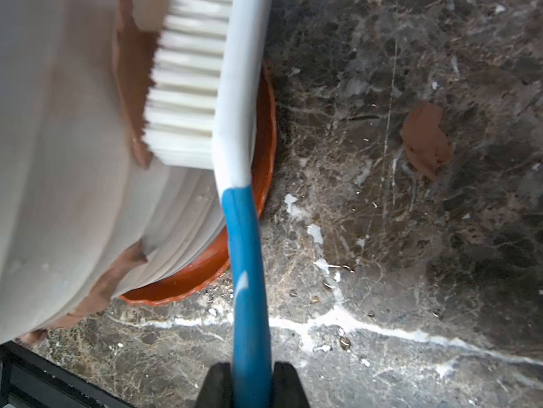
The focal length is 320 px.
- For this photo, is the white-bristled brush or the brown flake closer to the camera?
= white-bristled brush
